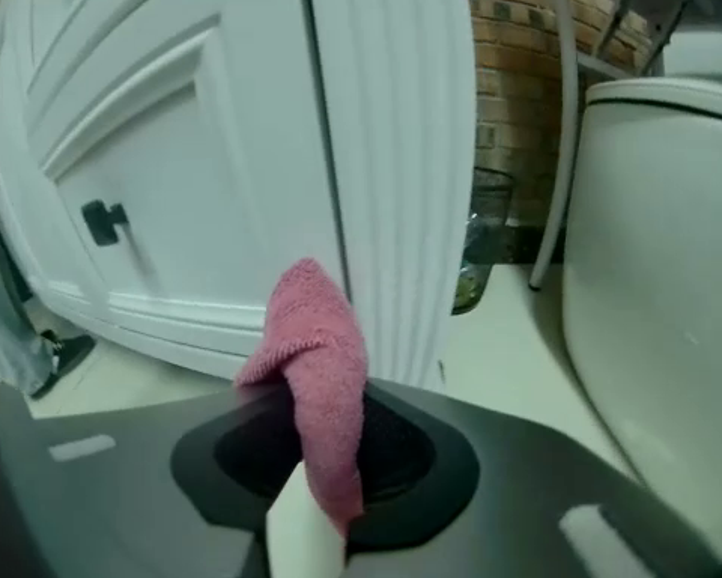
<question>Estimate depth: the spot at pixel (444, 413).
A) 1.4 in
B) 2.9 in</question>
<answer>B</answer>
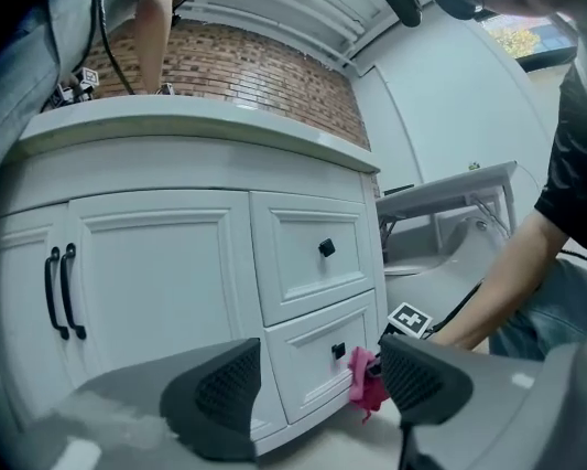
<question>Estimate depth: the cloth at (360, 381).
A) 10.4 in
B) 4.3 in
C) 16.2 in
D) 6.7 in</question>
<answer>A</answer>
